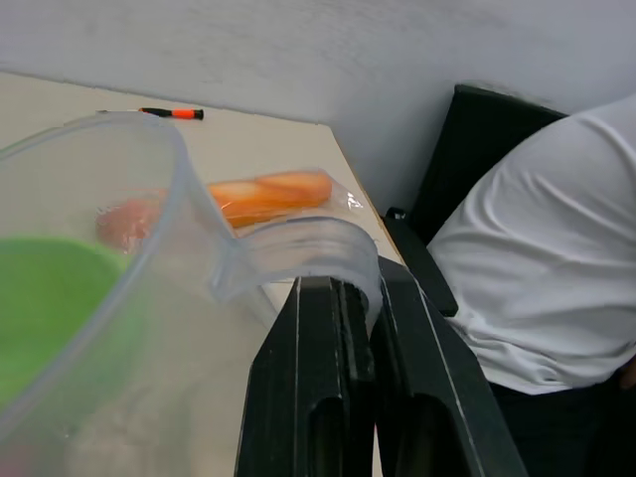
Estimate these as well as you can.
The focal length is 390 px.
the surface at (439, 188) distance from lens: 81.4 centimetres.
the surface at (255, 30) distance from lens: 61.1 centimetres.
the surface at (425, 307) distance from lens: 6.9 centimetres.
the surface at (575, 296) distance from lens: 55.7 centimetres.
the surface at (229, 26) distance from lens: 60.0 centimetres.
the surface at (489, 199) distance from lens: 61.4 centimetres.
